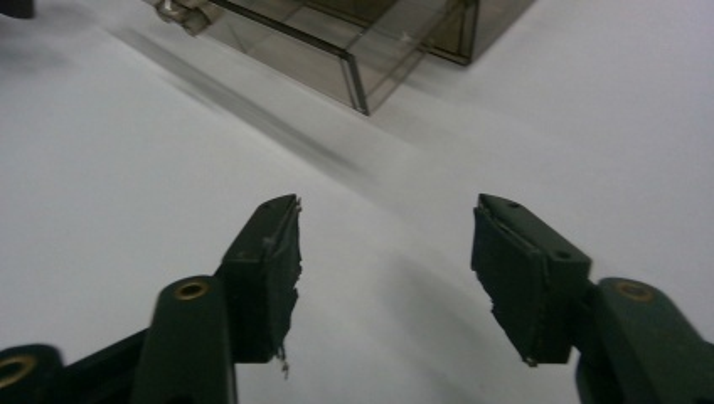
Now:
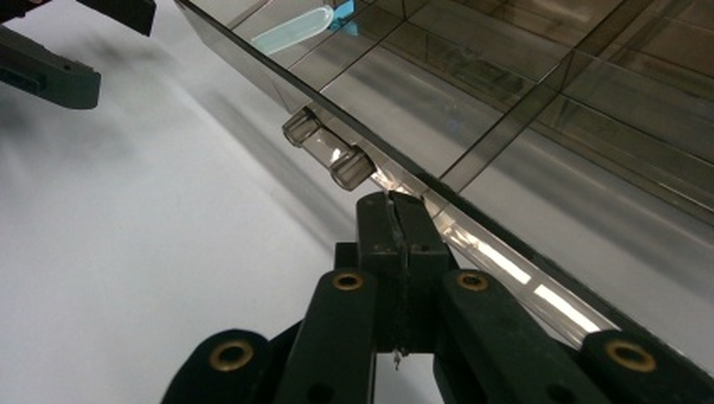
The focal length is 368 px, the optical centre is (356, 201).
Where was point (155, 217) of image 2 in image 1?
[81, 105]
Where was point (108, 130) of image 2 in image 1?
[40, 60]
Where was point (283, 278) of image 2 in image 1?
[173, 123]
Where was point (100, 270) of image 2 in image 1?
[38, 140]
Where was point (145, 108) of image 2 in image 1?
[71, 43]
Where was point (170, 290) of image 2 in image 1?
[93, 142]
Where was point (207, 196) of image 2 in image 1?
[120, 88]
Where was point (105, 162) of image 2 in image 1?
[38, 79]
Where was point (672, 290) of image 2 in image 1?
[411, 90]
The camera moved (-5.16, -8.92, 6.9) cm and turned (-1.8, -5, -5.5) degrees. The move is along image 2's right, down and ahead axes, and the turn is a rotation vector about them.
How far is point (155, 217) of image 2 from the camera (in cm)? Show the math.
Match in image 1: (81, 105)
Lens distortion: small
Without the rotation = (81, 105) rotated by (1.8, 5, 5.5) degrees = (136, 75)
Parallax in y = 75 - 217 = -142 px
Pixels from centre = 75 - 201 = -126 px
Depth = (focal length * move down - pixels from centre * move ahead) / parallax = (368 * (-8.92) - (-126) * 6.9) / (-142) = (-3282.56 - (-869.4)) / (-142) = -2413.16 / (-142) = 17.0 cm
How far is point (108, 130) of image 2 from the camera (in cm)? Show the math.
Match in image 1: (40, 60)
Lens distortion: small
Without the rotation = (40, 60) rotated by (1.8, 5, 5.5) degrees = (103, 30)
Parallax in y = 30 - 130 = -100 px
Pixels from centre = 30 - 201 = -171 px
Depth = (focal length * move down - pixels from centre * move ahead) / parallax = (368 * (-8.92) - (-171) * 6.9) / (-100) = (-3282.56 - (-1179.9)) / (-100) = -2102.66 / (-100) = 21.0 cm
